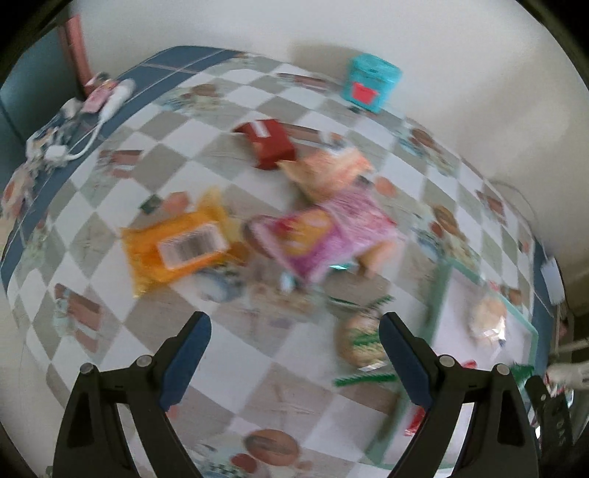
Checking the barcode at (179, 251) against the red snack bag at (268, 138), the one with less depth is the barcode.
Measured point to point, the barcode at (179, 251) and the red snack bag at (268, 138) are 15.4 cm apart.
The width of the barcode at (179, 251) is 2.1 cm.
